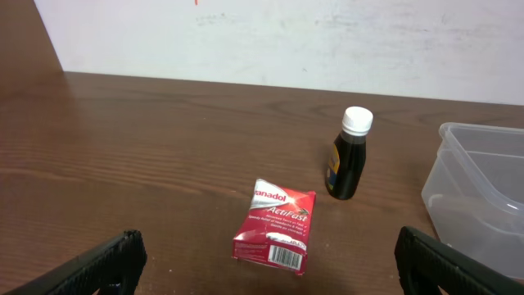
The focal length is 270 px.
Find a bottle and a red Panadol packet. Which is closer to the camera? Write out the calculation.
Bottle: at (346, 162), depth ≈ 29.3 cm
Red Panadol packet: at (270, 241), depth ≈ 24.1 cm
Comparison: 24.1 < 29.3
Answer: red Panadol packet
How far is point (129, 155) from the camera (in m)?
0.39
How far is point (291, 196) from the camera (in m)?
0.28
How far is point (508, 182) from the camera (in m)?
0.32
